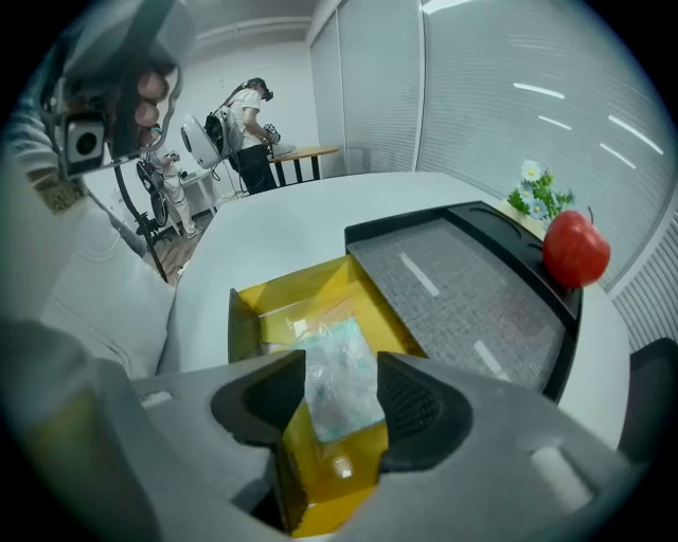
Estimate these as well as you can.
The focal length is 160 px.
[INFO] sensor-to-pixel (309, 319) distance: 17 centimetres
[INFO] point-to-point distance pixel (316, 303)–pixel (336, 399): 10 centimetres
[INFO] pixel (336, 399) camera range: 11 centimetres
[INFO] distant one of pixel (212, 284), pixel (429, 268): pixel (212, 284)
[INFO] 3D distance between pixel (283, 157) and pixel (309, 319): 171 centimetres
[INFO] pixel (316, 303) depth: 18 centimetres
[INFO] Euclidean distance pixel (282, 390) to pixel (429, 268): 14 centimetres
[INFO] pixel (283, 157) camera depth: 131 centimetres
